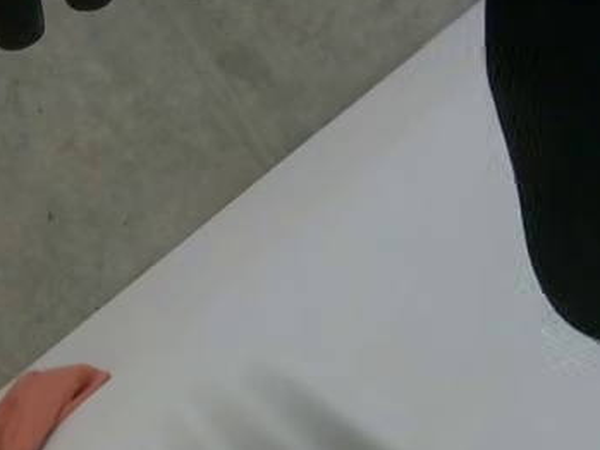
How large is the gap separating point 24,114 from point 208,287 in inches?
9.55

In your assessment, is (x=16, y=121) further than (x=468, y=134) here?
Yes

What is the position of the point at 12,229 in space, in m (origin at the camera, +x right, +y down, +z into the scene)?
(-0.262, 0.004, 0.590)

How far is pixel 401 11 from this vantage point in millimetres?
747

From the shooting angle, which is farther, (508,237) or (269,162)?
(269,162)

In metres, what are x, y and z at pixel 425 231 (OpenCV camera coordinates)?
(0.069, 0.004, 0.391)

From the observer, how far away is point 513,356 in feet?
0.876

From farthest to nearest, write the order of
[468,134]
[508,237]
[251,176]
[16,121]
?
[251,176]
[16,121]
[468,134]
[508,237]

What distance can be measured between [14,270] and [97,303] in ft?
0.275

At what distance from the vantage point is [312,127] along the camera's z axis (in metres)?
0.713

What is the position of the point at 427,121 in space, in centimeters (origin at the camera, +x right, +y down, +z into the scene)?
(9.7, -8.1, 54.6)

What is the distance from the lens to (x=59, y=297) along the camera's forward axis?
2.016 feet

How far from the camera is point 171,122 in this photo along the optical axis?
646 mm

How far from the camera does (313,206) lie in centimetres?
52.6

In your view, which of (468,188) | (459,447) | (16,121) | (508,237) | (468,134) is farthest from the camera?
(16,121)

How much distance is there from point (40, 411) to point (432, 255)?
0.278 m

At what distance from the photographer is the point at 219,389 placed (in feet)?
1.216

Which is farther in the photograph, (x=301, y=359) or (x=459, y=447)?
(x=301, y=359)

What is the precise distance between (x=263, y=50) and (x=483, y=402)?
500 mm

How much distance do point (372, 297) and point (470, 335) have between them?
0.262 ft

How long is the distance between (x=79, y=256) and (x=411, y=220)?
345 millimetres

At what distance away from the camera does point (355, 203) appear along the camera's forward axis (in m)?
0.484

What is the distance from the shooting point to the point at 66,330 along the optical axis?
62.1 centimetres
